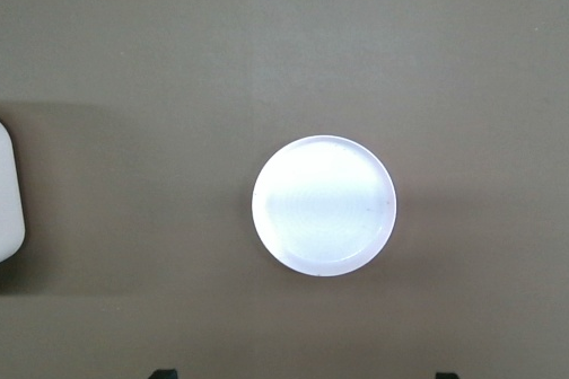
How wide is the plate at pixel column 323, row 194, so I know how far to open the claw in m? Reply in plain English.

0.185 meters

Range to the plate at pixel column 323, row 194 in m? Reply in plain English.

Roughly 0.574 meters.

